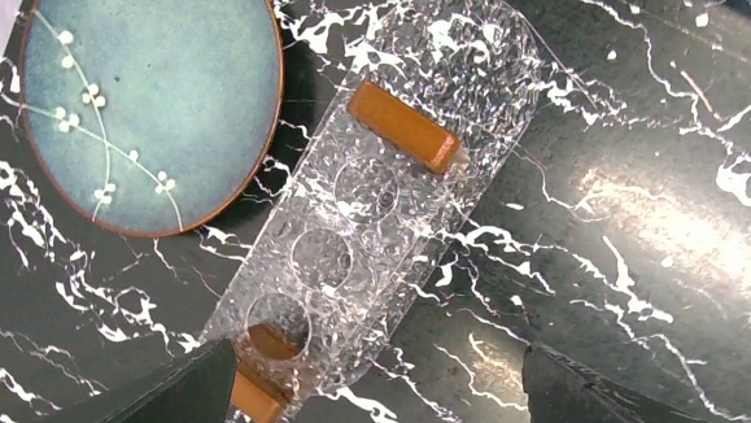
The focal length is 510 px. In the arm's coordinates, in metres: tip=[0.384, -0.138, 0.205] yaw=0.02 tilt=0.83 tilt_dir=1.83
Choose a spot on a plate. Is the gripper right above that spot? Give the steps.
Plate: at (151, 78)
Where the gripper would land: (452, 299)
Error right in the picture: about -0.218 m
Error up in the picture: about 0.155 m
Picture right, in the arm's axes = (cos(yaw), sin(yaw)) = (cos(0.02), sin(0.02)) = (1.000, 0.020)
Picture up, in the arm's axes = (-sin(yaw), cos(yaw)) = (-0.020, 1.000)
Move = error right * picture right + error up * picture up = -0.218 * (1.000, 0.020) + 0.155 * (-0.020, 1.000) = (-0.221, 0.151) m
Target = tip + move = (0.384, -0.138) + (-0.221, 0.151) = (0.163, 0.013) m
Distance to move = sqrt((-0.221)^2 + 0.151^2) = 0.268 m
Lined up (within 0.02 m)? 0.268 >= 0.02, so no
